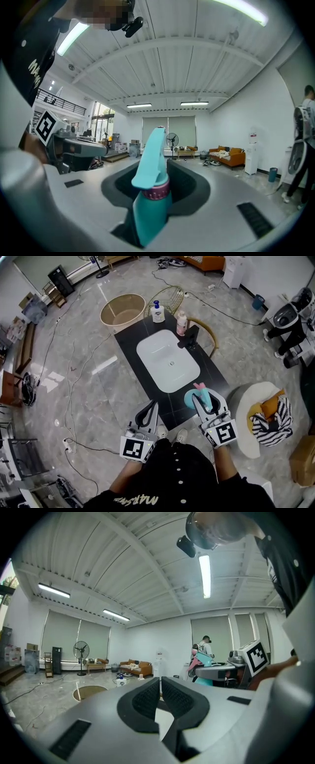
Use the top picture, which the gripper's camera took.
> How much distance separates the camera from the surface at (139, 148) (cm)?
437.4
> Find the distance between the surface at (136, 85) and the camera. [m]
2.312
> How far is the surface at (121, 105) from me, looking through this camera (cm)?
389.3
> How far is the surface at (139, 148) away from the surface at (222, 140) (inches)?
181.8
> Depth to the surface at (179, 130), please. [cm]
450.8
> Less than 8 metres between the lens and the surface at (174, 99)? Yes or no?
yes
